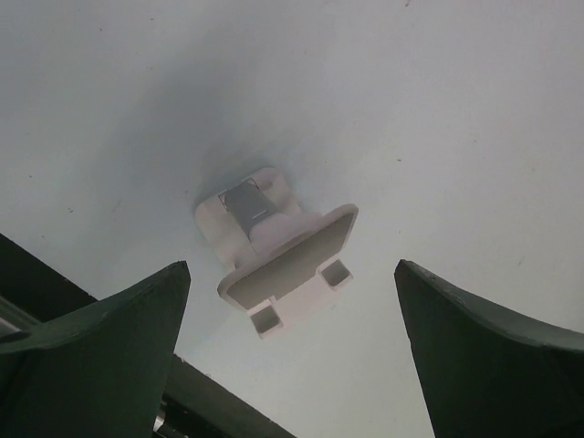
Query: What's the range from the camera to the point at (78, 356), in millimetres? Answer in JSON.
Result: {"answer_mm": 77}
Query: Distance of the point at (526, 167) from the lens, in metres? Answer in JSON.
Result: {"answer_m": 0.306}
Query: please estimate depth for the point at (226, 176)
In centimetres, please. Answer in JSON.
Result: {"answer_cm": 24.1}
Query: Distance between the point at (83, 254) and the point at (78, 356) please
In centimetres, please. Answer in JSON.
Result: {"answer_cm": 17.0}
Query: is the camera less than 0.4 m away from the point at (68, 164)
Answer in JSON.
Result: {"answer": true}
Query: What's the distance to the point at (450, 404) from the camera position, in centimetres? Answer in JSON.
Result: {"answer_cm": 9.6}
